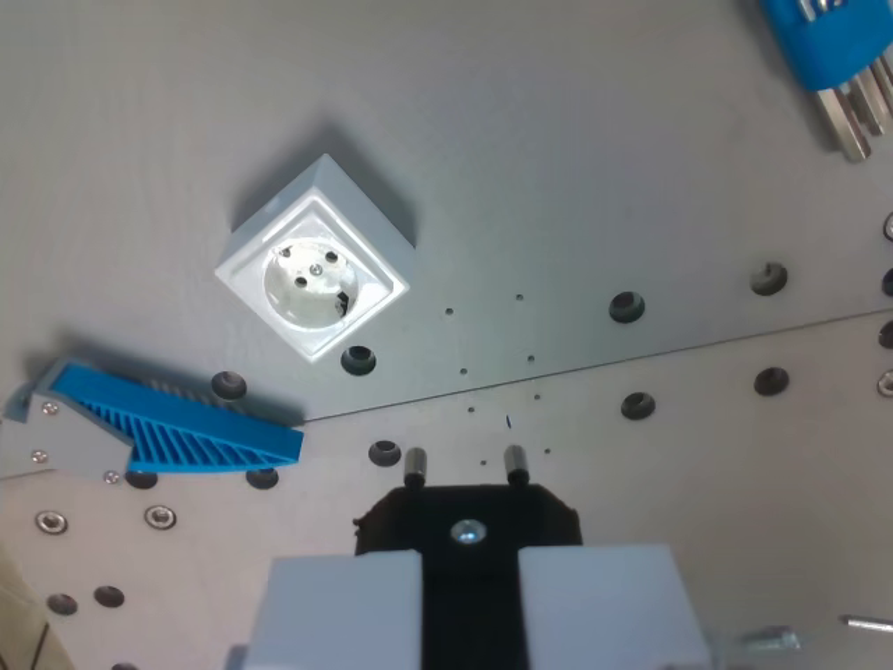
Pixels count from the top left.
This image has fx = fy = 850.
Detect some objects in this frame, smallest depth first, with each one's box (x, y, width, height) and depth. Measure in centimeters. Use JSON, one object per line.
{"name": "blue hex key set", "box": [762, 0, 131, 162], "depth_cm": 34.6}
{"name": "blue plastic clamp", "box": [762, 0, 131, 91], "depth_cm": 34.7}
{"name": "white power socket", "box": [215, 155, 199, 207], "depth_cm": 37.6}
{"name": "blue plastic clamp", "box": [50, 364, 253, 109], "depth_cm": 42.2}
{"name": "metal screw", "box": [144, 505, 33, 25], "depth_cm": 49.2}
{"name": "metal screw", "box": [35, 511, 33, 24], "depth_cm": 49.5}

